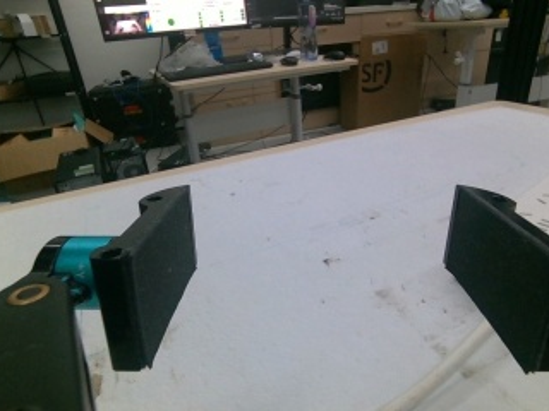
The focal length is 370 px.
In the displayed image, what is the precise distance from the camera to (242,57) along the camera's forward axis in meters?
1.760

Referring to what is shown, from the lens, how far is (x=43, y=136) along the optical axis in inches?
88.93

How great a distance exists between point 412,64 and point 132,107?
1990 millimetres

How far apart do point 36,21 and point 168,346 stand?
9.757ft

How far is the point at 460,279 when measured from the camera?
109mm

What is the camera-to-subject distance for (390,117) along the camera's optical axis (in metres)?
2.732

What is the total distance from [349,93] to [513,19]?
4.719 ft

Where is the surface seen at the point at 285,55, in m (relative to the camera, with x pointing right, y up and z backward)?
(0.053, 0.713, -1.756)

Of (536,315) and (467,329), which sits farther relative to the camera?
(467,329)

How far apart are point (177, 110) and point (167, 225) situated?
273.9 centimetres

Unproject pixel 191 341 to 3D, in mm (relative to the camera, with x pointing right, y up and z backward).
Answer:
(-49, -80, -219)

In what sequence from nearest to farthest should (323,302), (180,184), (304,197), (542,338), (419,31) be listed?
(542,338)
(323,302)
(304,197)
(180,184)
(419,31)

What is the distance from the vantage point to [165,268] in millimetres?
87

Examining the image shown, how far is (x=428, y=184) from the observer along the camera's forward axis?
380mm

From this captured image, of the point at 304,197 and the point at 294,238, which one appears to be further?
the point at 304,197

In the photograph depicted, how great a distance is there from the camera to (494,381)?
178 millimetres

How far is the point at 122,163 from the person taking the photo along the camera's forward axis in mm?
1619
